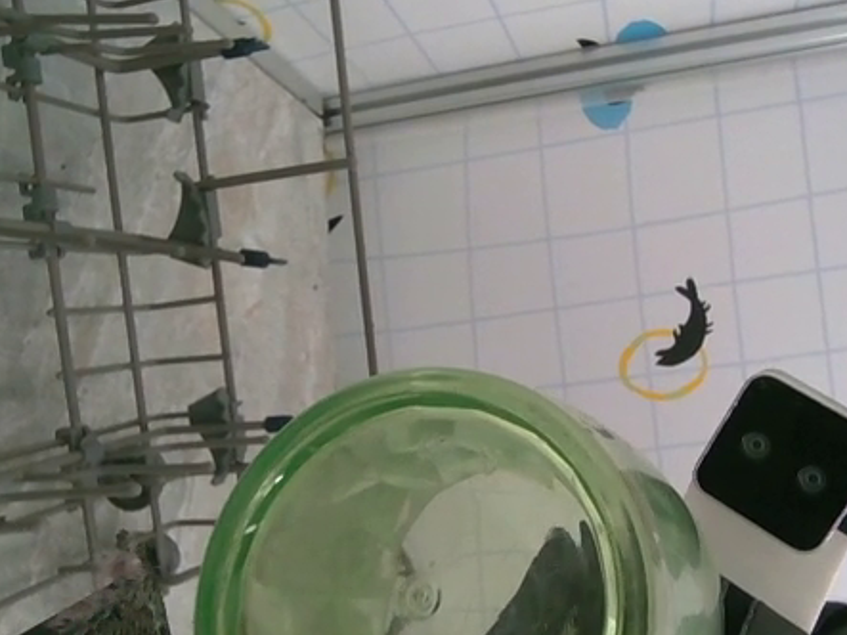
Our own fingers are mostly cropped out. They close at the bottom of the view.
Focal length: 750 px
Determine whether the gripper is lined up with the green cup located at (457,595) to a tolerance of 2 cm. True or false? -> true
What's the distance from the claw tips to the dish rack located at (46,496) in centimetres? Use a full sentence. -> Right now, the dish rack located at (46,496) is 33.5 cm from the gripper tips.
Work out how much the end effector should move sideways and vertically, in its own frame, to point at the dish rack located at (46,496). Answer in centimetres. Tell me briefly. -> Go 22.1 cm left and 14.5 cm down.
